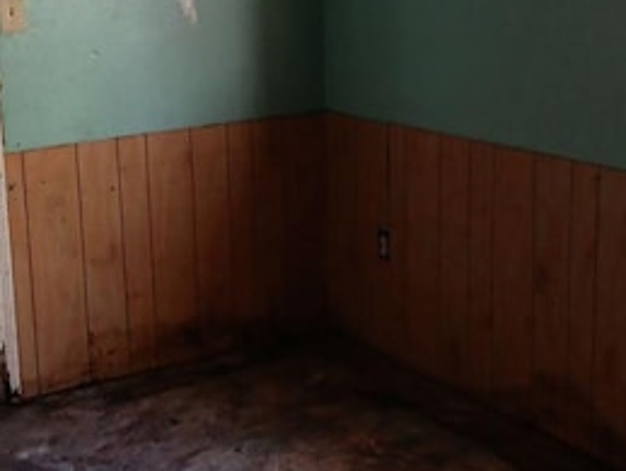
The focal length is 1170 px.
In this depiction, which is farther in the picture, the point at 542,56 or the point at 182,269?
the point at 182,269

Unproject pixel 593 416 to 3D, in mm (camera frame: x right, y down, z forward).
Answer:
(752, 486, 3235)

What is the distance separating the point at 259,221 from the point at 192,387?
2.06ft

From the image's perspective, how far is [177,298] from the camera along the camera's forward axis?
3913mm

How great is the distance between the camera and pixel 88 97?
3.61 metres

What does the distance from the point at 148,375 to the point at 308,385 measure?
0.53 meters

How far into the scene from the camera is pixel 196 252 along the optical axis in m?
3.92

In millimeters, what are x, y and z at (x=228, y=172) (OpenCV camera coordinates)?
(-286, -212, 3918)

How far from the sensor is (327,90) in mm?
4031

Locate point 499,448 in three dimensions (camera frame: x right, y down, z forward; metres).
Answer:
(0.51, 0.59, 3.32)

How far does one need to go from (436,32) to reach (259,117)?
72 centimetres

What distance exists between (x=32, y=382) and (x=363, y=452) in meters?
1.10

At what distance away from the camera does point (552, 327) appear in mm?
3313

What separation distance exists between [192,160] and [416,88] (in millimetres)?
778

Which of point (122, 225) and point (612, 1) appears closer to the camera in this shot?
point (612, 1)

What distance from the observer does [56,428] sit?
11.4 ft

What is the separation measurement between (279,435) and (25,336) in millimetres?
875

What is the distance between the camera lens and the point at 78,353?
3.76 m

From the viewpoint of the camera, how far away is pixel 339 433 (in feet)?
11.2

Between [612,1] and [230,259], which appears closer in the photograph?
[612,1]

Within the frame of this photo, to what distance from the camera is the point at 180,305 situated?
392cm
